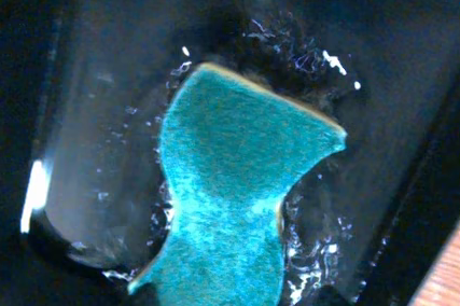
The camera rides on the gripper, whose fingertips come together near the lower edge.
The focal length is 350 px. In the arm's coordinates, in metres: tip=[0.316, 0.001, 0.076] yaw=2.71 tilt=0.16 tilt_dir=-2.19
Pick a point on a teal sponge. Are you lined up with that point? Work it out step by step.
Teal sponge: pixel (240, 200)
Where the gripper would land: (231, 225)
Offset right in the picture ~ 0.003 m
Offset up in the picture ~ 0.010 m
Picture right, in the arm's axes = (cos(yaw), sin(yaw)) = (cos(2.71), sin(2.71)) = (-0.908, 0.418)
Picture up, in the arm's axes = (-sin(yaw), cos(yaw)) = (-0.418, -0.908)
Move = offset right * picture right + offset up * picture up = 0.003 * (-0.908, 0.418) + 0.010 * (-0.418, -0.908) = (-0.007, -0.008) m
New position = tip + move = (0.316, 0.001) + (-0.007, -0.008) = (0.309, -0.007) m
Length of the move = sqrt((-0.007)**2 + (-0.008)**2) = 0.011 m
Lined up (within 0.02 m)? 0.011 < 0.02, so yes
